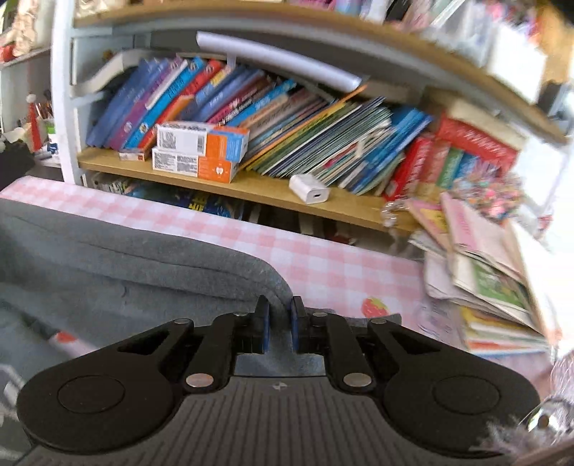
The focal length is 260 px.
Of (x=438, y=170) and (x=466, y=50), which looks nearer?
(x=466, y=50)

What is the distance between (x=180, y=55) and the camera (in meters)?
0.35

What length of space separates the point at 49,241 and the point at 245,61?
34.8cm

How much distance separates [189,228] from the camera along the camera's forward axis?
1.233 ft

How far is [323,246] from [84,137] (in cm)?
53.8

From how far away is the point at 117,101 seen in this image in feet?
1.31

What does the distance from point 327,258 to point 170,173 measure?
0.940ft

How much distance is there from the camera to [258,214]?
0.55 metres

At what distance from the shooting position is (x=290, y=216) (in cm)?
55.8

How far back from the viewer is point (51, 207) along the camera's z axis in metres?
0.35

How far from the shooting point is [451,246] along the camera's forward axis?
29.9 cm

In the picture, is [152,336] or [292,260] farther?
[292,260]

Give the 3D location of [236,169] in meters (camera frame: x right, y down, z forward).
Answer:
(-0.068, -0.115, 0.436)

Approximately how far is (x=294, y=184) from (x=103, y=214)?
312mm

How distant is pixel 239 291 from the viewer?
0.478ft

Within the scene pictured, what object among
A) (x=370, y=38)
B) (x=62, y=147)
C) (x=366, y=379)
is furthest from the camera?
(x=62, y=147)

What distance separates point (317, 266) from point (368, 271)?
0.260 ft

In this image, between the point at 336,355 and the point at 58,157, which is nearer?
the point at 336,355

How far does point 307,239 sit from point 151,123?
1.137 ft

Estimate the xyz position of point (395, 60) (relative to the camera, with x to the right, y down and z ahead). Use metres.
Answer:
(0.192, -0.291, 0.336)

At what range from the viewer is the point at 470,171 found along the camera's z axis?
373mm

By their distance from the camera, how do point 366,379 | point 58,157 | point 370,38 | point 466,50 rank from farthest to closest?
point 58,157 → point 370,38 → point 466,50 → point 366,379

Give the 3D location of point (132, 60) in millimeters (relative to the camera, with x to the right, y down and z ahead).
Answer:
(-251, -307, 339)
